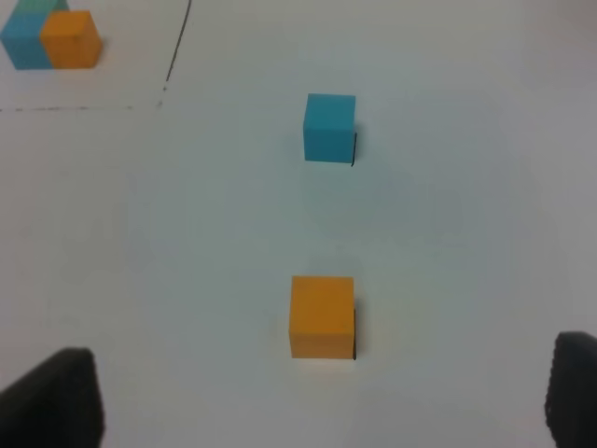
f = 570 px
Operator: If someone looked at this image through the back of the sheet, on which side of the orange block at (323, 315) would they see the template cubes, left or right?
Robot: Right
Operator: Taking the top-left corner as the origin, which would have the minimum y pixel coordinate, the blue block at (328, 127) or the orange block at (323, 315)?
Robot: The blue block
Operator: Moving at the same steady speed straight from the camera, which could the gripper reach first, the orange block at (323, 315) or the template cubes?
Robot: The orange block
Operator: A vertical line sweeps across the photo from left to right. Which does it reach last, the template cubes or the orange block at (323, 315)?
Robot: The orange block
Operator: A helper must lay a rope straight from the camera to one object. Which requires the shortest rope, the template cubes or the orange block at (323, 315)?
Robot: The orange block
